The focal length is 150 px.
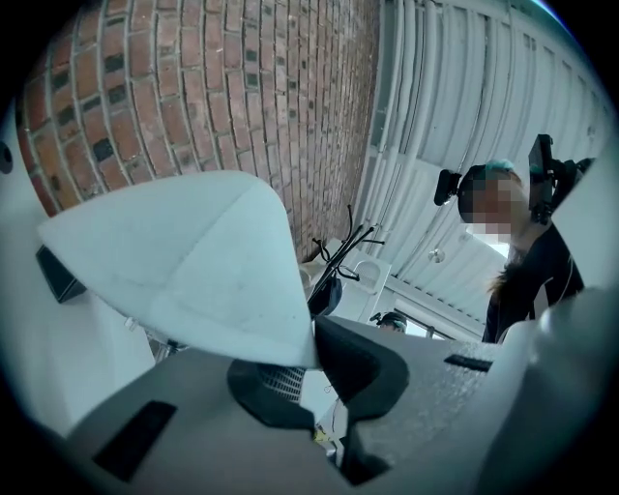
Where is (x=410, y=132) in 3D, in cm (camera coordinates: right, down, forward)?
(99.2, -112.7, 108.3)

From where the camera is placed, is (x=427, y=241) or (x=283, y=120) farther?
(x=427, y=241)

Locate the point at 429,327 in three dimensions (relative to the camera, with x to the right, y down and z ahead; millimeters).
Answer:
(2192, 1518, 2063)

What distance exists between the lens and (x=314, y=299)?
535mm

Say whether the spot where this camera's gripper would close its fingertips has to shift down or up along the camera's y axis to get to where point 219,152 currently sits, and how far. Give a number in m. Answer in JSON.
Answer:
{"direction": "up", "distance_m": 0.315}

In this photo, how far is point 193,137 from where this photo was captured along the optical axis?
256 mm

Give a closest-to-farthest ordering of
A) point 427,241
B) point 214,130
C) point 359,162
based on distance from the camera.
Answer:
point 214,130
point 359,162
point 427,241

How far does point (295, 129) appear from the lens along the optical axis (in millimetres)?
504

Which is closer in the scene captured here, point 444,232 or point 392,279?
point 444,232

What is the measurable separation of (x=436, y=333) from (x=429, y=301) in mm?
712

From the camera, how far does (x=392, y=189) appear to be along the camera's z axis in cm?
137.5

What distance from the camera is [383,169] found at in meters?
1.255

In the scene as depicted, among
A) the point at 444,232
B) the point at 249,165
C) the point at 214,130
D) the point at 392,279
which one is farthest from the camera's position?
the point at 392,279

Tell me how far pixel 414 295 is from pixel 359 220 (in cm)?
170.2

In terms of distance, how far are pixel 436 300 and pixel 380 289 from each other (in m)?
2.163

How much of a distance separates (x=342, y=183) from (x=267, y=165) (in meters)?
0.786

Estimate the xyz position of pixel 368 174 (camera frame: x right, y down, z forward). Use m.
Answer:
(0.632, -0.778, 1.458)

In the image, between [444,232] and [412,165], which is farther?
[444,232]

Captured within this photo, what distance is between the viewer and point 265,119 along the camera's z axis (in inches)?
15.14

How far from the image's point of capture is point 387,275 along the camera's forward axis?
103.7 centimetres

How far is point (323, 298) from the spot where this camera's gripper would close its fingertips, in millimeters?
465

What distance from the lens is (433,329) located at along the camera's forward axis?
6.595 feet

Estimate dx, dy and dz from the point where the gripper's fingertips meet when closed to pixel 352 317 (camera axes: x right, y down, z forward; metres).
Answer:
(0.246, 0.392, 0.723)

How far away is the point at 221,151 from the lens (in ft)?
1.102

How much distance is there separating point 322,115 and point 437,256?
1727 mm

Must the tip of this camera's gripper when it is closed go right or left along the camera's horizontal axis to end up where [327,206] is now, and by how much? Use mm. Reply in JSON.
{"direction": "right", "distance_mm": 113}

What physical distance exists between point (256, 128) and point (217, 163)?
0.176 m
